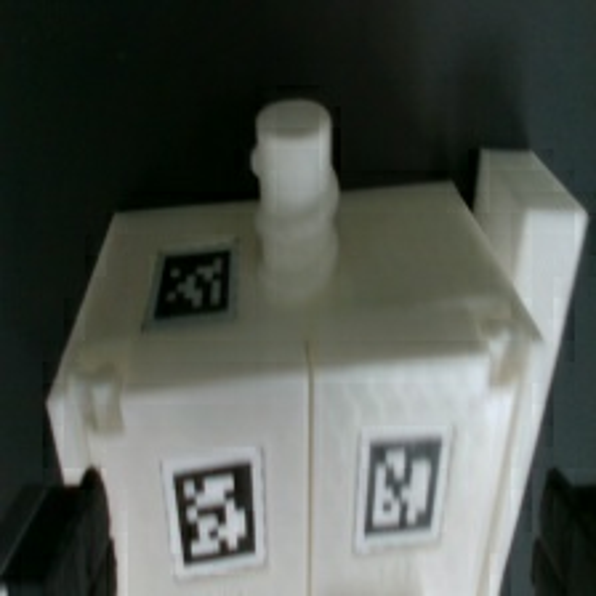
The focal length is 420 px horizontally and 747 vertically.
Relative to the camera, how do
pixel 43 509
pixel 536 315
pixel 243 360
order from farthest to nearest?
pixel 536 315
pixel 243 360
pixel 43 509

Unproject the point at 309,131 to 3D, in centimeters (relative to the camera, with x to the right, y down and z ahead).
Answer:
(0.2, -2.3, 10.8)

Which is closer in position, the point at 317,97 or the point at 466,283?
the point at 466,283

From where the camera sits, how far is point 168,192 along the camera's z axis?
147 millimetres

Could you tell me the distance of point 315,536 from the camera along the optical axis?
119 millimetres

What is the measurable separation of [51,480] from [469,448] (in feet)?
0.534

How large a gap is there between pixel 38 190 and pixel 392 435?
123 mm

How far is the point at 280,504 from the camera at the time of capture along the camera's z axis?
0.374ft

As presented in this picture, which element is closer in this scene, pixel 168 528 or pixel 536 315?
pixel 168 528

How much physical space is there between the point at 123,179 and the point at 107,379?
57 millimetres

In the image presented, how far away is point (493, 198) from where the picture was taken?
0.150 meters

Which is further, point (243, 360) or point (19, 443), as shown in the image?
point (19, 443)

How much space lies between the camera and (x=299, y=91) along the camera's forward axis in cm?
14.2

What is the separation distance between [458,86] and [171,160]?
0.331 feet

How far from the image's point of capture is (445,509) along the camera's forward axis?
0.399 feet

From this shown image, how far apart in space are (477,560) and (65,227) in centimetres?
14.9

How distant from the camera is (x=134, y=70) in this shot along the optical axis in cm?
13.4

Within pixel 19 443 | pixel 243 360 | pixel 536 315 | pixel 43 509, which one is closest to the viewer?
pixel 43 509

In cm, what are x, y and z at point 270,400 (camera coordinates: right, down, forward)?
(-0.8, 1.5, 10.4)

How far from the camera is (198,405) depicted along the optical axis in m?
0.101

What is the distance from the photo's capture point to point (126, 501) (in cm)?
10.7

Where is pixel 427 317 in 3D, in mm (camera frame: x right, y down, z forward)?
(33, 4, 112)

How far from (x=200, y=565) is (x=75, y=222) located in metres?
0.081
